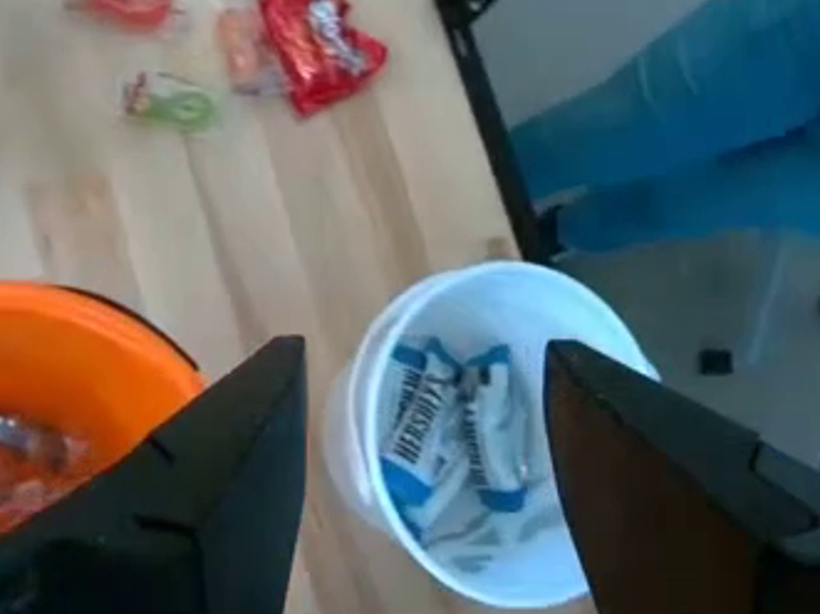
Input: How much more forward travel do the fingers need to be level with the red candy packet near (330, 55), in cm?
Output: 38.0
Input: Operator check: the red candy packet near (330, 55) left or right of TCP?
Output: left
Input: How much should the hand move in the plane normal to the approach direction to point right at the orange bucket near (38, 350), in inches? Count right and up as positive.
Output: (-5.3, -3.7)
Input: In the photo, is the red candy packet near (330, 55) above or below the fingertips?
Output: above
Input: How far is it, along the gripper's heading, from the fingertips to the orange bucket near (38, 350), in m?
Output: 0.180
